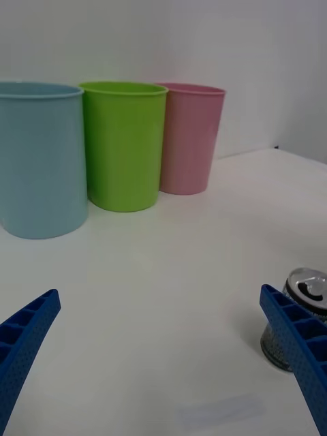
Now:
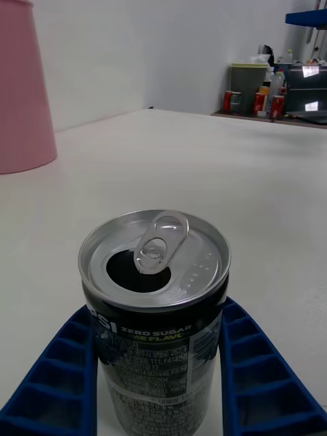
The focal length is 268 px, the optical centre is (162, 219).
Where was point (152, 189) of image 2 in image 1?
[279, 232]
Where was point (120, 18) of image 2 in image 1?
[273, 79]
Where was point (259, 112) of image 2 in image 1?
out of view
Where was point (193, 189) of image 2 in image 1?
[310, 239]
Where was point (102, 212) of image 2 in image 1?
[245, 241]
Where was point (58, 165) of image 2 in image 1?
[209, 195]
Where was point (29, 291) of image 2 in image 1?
[209, 279]
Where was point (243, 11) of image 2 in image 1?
out of view
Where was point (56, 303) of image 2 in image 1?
[225, 290]
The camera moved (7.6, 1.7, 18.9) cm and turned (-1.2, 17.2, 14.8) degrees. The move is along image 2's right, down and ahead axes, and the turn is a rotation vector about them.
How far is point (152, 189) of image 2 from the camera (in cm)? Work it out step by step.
Same point in image 1: (279, 232)
Lens distortion: small
With the camera's turn undone = (279, 232) rotated by (1.2, -17.2, -14.8) degrees = (192, 208)
Parallax in x = 192 - 152 = 40 px
Pixels from centre = 192 - 162 = 30 px
Depth = (focal length · move right - pixels from centre · move ahead) / parallax = (268 · 7.6 - 30 · 18.9) / 40 = (2036.8 - 567) / 40 = 1469.8 / 40 = 36.7 cm
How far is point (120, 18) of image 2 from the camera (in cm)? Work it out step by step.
Same point in image 1: (273, 79)
Lens distortion: small
With the camera's turn undone = (273, 79) rotated by (1.2, -17.2, -14.8) degrees = (151, 67)
Parallax in y = 67 - 18 = 49 px
Pixels from centre = 67 - 219 = -152 px
Depth = (focal length · move down - pixels from centre · move ahead) / parallax = (268 · 1.7 - (-152) · 18.9) / 49 = (455.6 - (-2872.8)) / 49 = 3328.4 / 49 = 67.9 cm
